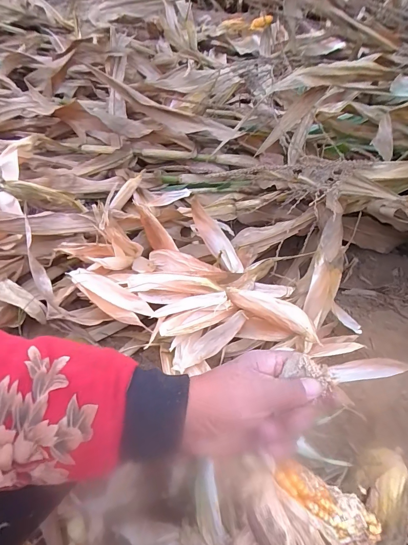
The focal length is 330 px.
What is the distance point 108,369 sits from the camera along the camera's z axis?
0.838ft

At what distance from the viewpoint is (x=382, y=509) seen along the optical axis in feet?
1.861

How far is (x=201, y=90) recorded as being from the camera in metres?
0.992

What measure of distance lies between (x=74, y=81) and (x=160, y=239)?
2.884 ft

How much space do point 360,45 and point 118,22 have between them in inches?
39.66

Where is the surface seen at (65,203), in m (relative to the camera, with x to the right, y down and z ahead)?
(-0.371, -0.183, 0.884)

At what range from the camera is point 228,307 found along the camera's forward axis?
63.1cm

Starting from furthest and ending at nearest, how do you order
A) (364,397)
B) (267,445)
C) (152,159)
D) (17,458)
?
(152,159) > (364,397) > (267,445) > (17,458)

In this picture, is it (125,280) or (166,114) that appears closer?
(125,280)

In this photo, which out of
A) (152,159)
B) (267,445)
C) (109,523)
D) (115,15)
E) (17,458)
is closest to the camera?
(17,458)

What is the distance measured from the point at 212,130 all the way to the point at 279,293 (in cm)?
56.3

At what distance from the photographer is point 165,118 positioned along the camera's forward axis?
40.91 inches

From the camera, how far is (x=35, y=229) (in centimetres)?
72.3

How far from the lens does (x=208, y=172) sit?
1008 mm

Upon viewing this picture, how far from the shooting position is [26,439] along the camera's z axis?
0.717ft

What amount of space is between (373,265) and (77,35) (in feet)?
4.408

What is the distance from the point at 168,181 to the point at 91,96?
0.569 meters

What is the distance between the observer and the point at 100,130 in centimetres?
103.1

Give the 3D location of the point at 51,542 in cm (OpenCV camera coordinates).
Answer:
(-24.9, 43.9, 53.9)

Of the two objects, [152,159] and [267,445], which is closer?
[267,445]

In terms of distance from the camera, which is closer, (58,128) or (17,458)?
(17,458)

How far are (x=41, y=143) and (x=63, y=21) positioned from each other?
2.277ft

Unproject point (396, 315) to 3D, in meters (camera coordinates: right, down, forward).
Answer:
(0.489, 0.110, 0.840)
